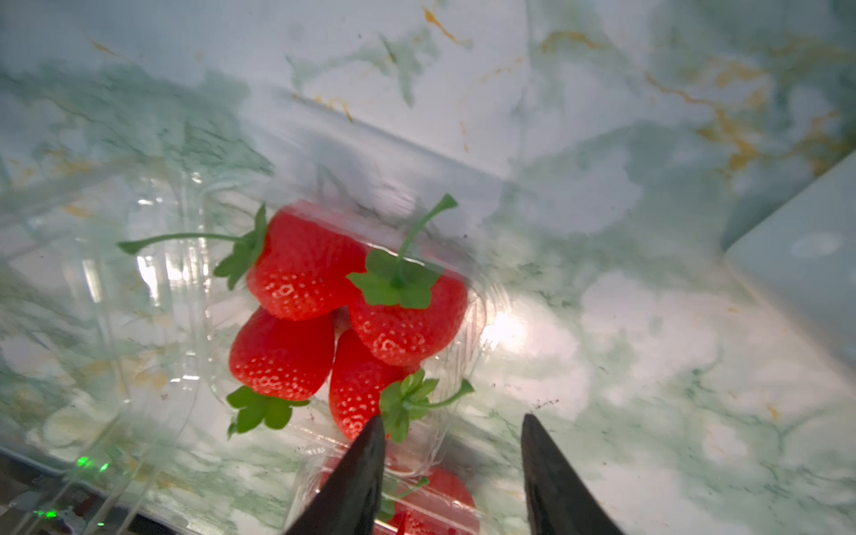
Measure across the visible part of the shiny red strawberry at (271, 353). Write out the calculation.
Real size ~ 3.8 cm
Endpoints: (231, 349), (332, 360)
Size in pixels = sqrt((332 - 231)**2 + (360 - 349)**2) = 102 px
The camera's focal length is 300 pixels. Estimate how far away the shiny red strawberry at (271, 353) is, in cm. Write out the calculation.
Depth = focal length * real size / size in pixels = 300 * 3.8 / 102 = 11.2 cm
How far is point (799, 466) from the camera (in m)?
0.131
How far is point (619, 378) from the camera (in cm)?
12.7
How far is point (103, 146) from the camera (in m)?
0.121
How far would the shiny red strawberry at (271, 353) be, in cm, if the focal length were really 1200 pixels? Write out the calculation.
Depth = focal length * real size / size in pixels = 1200 * 3.8 / 102 = 44.7 cm
